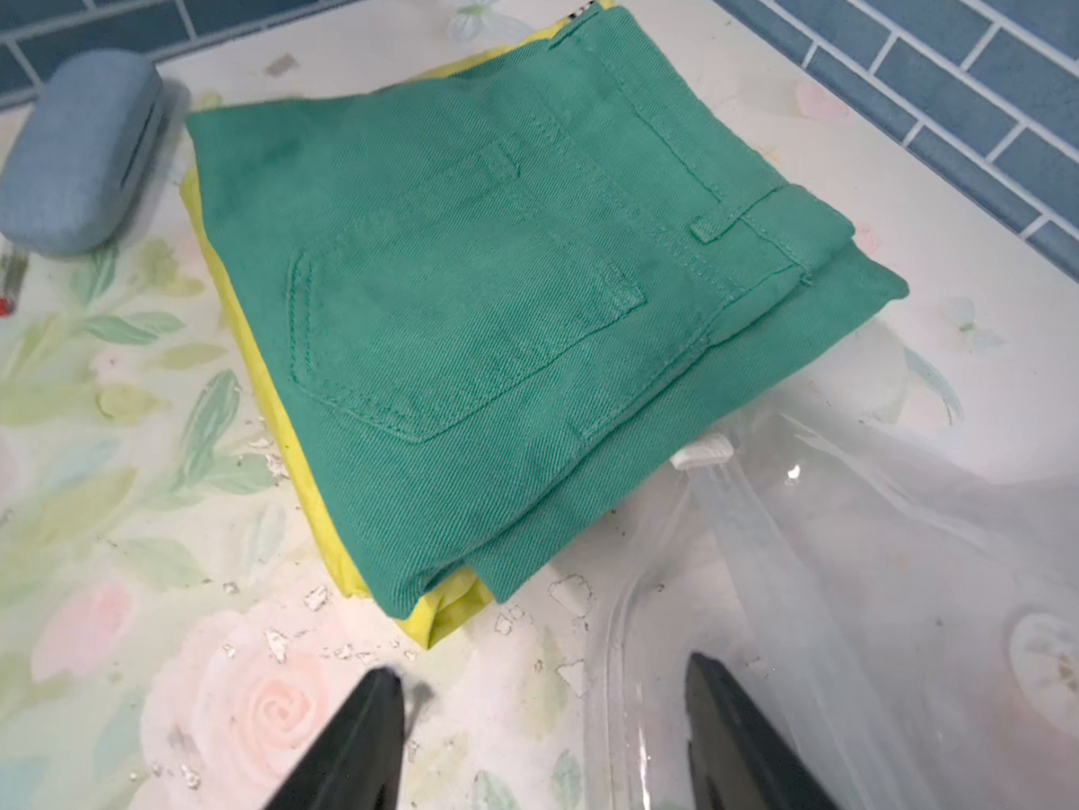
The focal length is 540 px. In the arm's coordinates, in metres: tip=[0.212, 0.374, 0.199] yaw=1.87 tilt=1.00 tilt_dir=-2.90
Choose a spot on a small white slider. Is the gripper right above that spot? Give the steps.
Small white slider: pixel (703, 450)
Spot straight below the gripper: (495, 707)
Offset right in the image ≈ 0.080 m
Offset up in the image ≈ 0.087 m
Image right, in the arm's axes = (cos(yaw), sin(yaw)) = (cos(1.87), sin(1.87)) = (-0.295, 0.956)
Image up, in the arm's axes = (-sin(yaw), cos(yaw)) = (-0.956, -0.295)
Move = offset right * image right + offset up * image up = 0.080 * (-0.295, 0.956) + 0.087 * (-0.956, -0.295) = (-0.107, 0.051) m
Goal = tip + move = (0.212, 0.374) + (-0.107, 0.051) = (0.105, 0.425) m
Distance to move = sqrt((-0.107)^2 + 0.051^2) = 0.119 m
Lined up (within 0.02 m)? 0.119 >= 0.02, so no
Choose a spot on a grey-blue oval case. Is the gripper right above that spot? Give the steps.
Grey-blue oval case: pixel (81, 153)
Spot straight below the gripper: (495, 707)
Offset right in the image ≈ -0.266 m
Offset up in the image ≈ 0.266 m
Image right, in the arm's axes = (cos(yaw), sin(yaw)) = (cos(1.87), sin(1.87)) = (-0.295, 0.956)
Image up, in the arm's axes = (-sin(yaw), cos(yaw)) = (-0.956, -0.295)
Move = offset right * image right + offset up * image up = -0.266 * (-0.295, 0.956) + 0.266 * (-0.956, -0.295) = (-0.176, -0.333) m
Goal = tip + move = (0.212, 0.374) + (-0.176, -0.333) = (0.036, 0.041) m
Distance to move = sqrt((-0.176)^2 + (-0.333)^2) = 0.377 m
Lined up (within 0.02 m)? 0.377 >= 0.02, so no
